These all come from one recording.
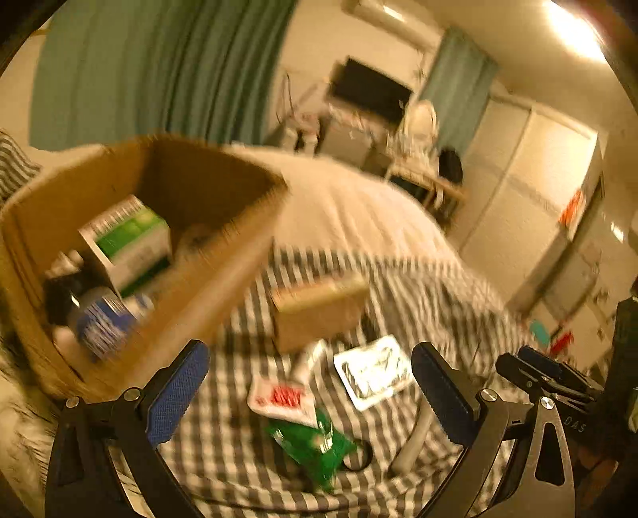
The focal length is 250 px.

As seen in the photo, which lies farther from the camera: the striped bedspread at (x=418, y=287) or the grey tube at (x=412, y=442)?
The striped bedspread.
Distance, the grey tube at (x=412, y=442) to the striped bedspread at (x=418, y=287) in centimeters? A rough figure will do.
24 centimeters.
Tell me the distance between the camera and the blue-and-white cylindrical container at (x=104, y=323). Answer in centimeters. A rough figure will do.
14 centimeters.
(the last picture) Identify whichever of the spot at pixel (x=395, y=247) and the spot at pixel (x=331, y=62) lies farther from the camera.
The spot at pixel (x=331, y=62).
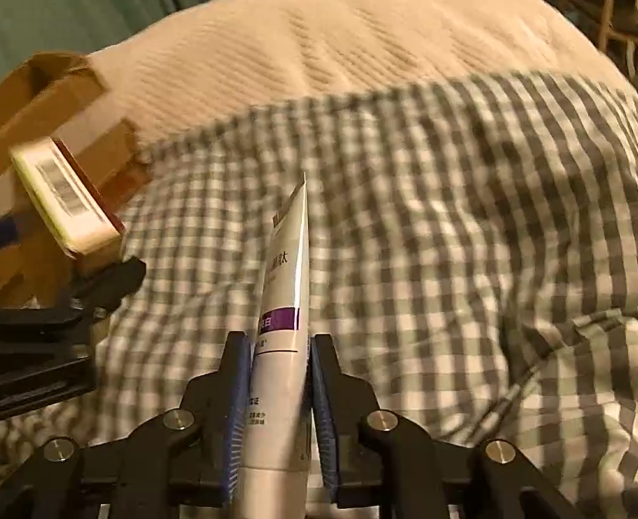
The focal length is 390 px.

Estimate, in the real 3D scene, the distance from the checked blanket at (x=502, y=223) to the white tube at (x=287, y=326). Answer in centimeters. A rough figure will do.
19 centimeters.
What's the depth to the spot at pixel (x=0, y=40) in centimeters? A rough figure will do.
84 centimeters.
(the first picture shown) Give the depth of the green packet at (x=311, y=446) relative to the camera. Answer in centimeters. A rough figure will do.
17 centimeters.
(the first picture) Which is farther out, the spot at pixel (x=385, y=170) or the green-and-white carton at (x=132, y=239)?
The spot at pixel (x=385, y=170).
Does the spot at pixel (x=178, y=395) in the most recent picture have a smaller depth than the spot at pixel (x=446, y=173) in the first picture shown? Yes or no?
Yes.
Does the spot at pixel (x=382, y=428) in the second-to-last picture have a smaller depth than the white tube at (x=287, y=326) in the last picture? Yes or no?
No.
